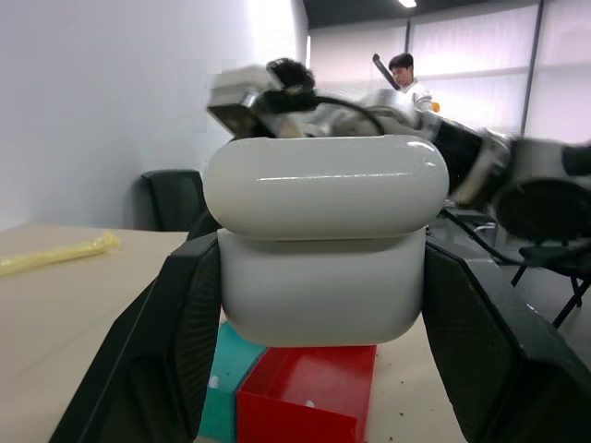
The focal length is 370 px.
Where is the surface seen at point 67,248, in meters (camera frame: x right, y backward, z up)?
(-0.392, -0.627, -0.045)

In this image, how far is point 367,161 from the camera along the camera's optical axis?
3.07 inches

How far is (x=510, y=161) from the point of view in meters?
0.281

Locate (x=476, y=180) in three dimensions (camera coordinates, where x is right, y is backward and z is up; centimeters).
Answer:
(14.3, -28.5, 3.4)

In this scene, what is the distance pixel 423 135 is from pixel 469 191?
0.064 m

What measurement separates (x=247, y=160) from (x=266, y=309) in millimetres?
36

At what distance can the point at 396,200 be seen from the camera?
0.250ft

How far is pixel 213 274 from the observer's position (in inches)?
3.31

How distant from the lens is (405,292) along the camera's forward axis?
8.5 centimetres

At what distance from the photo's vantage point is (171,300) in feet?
0.218

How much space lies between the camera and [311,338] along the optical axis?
8.9 centimetres

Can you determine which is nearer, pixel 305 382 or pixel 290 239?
pixel 290 239

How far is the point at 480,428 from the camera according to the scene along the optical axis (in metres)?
0.066

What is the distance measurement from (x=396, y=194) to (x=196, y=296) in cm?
4.6

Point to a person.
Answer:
(407, 77)

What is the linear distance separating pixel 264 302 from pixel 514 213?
27.4 cm

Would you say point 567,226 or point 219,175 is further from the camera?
point 567,226
